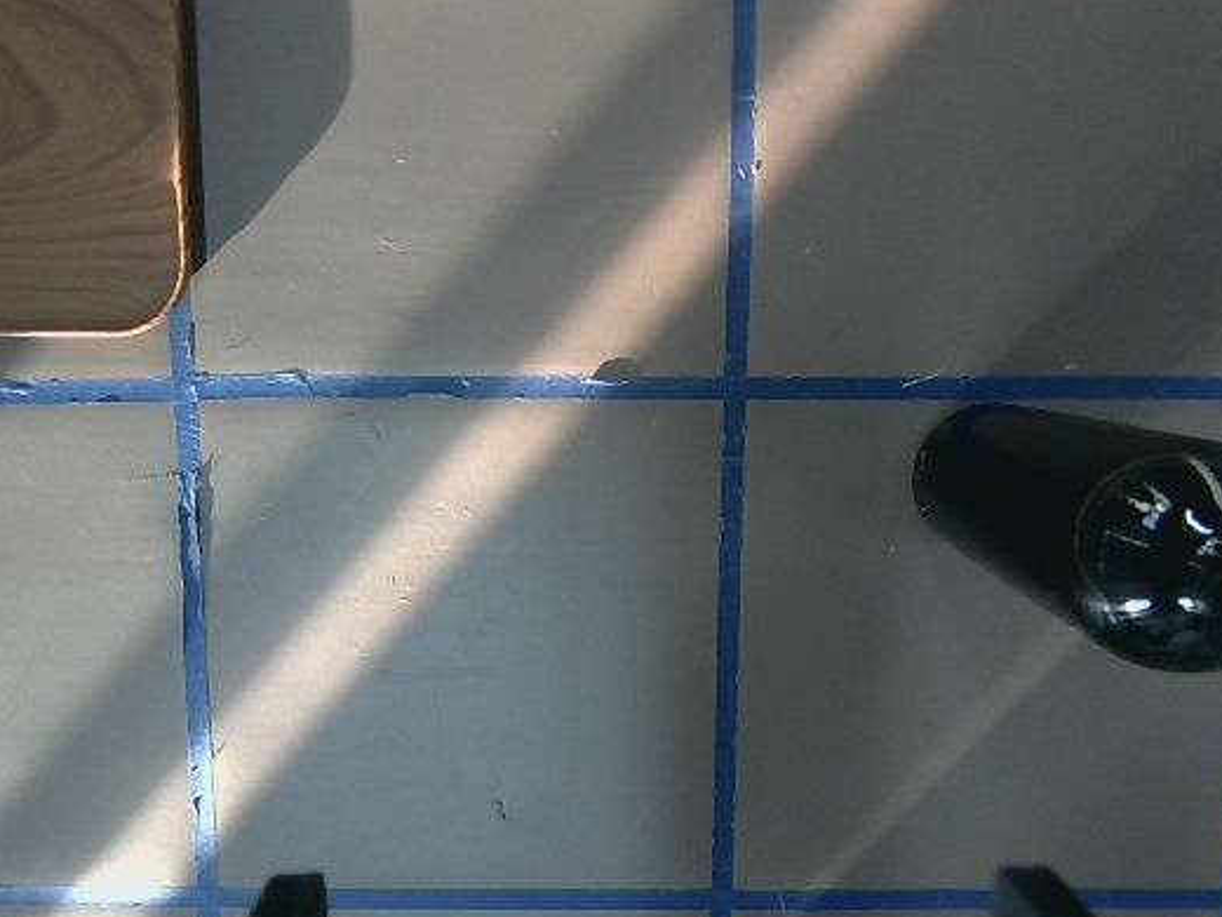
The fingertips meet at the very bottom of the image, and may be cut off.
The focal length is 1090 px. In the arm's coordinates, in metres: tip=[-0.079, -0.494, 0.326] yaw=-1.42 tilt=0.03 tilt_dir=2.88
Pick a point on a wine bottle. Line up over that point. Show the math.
Wine bottle: at (1164, 541)
Spot straight below the gripper: (605, 534)
Gap right in the picture: about 0.155 m
Gap up in the picture: about 0.025 m
Picture right, in the arm's axes = (cos(yaw), sin(yaw)) = (cos(-1.42), sin(-1.42)) = (0.150, -0.989)
Picture up, in the arm's axes = (-sin(yaw), cos(yaw)) = (0.989, 0.150)
Move = gap right * picture right + gap up * picture up = 0.155 * (0.150, -0.989) + 0.025 * (0.989, 0.150) = (0.048, -0.150) m
Goal = tip + move = (-0.079, -0.494) + (0.048, -0.150) = (-0.031, -0.644) m
Length of the move = sqrt(0.048^2 + (-0.150)^2) = 0.157 m
Lined up before the move (within 0.02 m)? 0.157 >= 0.02, so no
